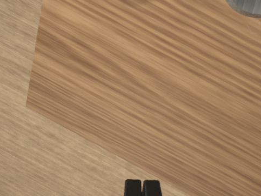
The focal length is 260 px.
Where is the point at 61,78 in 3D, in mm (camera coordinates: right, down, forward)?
(-119, -33, 440)

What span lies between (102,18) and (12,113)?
65.60 inches

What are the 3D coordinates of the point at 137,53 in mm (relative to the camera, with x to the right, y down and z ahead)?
(10, -63, 364)

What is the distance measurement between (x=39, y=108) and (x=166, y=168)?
27.6 centimetres

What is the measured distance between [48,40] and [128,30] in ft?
0.440

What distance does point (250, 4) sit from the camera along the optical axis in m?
0.162

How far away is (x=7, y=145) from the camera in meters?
2.100

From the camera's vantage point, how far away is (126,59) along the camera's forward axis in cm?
37.6

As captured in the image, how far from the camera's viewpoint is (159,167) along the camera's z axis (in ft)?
1.668

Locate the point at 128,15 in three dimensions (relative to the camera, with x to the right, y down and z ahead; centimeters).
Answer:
(-0.3, -10.7, 33.4)

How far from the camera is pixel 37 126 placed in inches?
70.71

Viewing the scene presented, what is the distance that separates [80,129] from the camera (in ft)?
1.682

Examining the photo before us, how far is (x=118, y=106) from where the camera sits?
0.440 meters

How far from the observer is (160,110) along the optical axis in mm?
418

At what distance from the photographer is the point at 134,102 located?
1.389 feet

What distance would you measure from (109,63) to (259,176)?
31.2 cm

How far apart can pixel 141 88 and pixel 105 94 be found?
6.7cm
